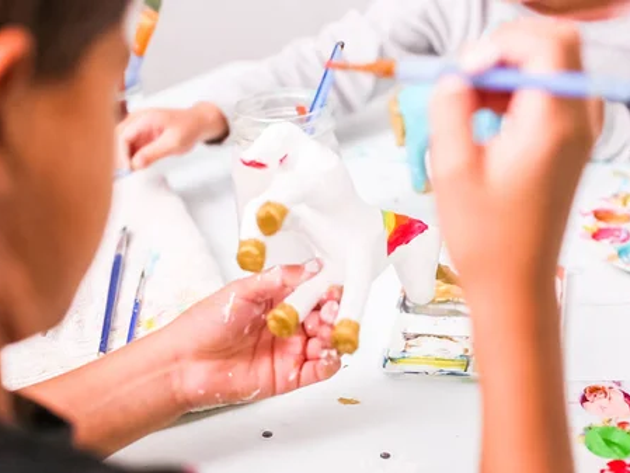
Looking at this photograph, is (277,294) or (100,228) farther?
(277,294)

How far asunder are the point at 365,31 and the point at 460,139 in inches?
24.9

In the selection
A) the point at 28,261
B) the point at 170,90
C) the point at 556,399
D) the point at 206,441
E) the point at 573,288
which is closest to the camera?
the point at 28,261

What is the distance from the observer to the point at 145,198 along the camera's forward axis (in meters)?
0.73

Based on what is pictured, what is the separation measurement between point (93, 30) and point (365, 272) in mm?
202

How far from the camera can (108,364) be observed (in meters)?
0.53

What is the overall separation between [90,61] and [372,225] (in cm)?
20

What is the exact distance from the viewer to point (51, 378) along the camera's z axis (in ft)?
1.76

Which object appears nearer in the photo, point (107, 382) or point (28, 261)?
point (28, 261)

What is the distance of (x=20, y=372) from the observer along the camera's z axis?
56cm

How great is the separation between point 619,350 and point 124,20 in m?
0.37

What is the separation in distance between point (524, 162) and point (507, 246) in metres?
0.03

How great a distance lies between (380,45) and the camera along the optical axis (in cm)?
93

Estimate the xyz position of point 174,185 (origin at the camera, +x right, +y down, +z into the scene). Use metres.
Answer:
(-0.12, -0.04, 0.78)

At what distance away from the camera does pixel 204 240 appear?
673 millimetres

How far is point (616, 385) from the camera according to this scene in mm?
511

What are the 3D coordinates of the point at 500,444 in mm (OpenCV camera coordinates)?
(76, 86, 364)

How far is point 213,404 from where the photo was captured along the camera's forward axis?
518 mm

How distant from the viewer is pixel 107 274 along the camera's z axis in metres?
0.65

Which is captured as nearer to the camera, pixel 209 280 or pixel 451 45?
pixel 209 280

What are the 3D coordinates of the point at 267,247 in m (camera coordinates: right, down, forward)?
(-0.02, 0.01, 0.45)

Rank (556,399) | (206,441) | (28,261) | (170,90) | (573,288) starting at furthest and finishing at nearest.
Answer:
(170,90)
(573,288)
(206,441)
(556,399)
(28,261)
